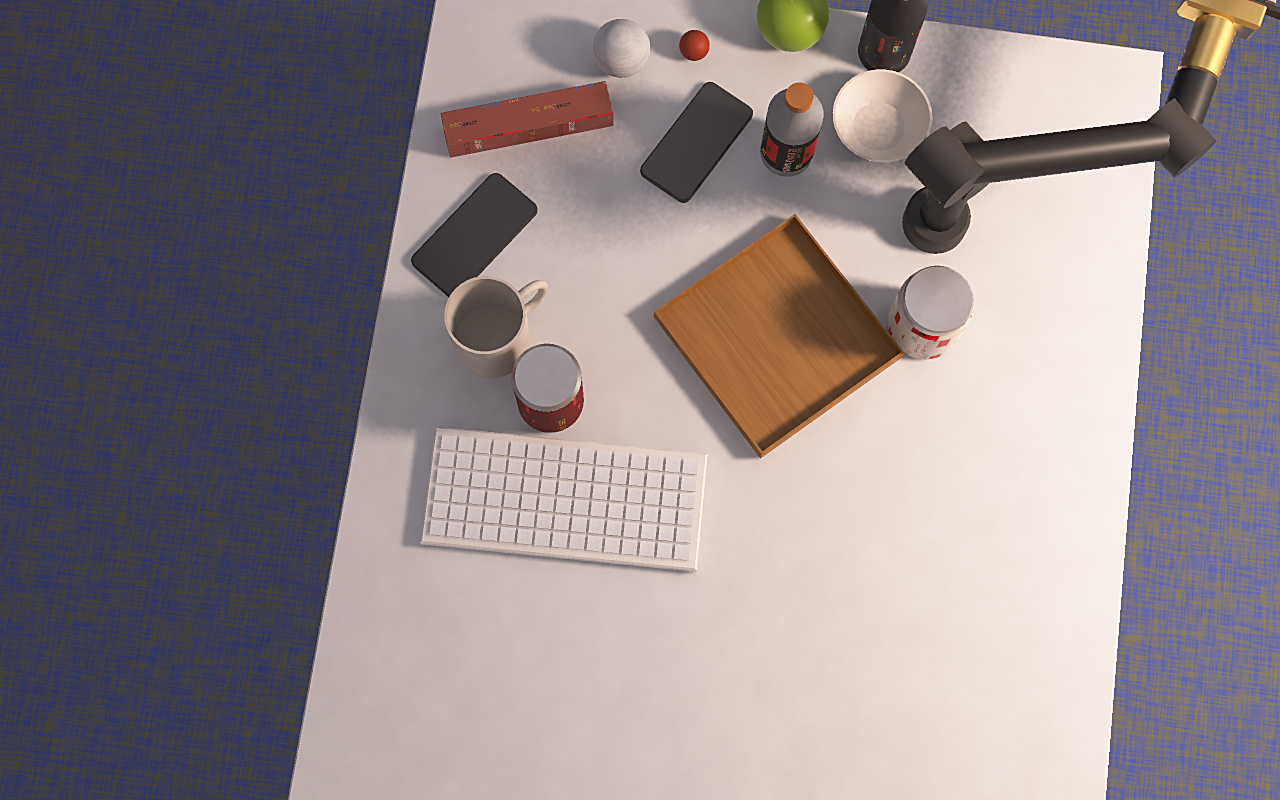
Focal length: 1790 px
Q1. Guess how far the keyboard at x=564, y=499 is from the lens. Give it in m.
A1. 1.95 m.

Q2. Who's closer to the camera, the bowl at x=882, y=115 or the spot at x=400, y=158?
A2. The bowl at x=882, y=115.

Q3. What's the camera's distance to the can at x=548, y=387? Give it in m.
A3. 1.89 m.

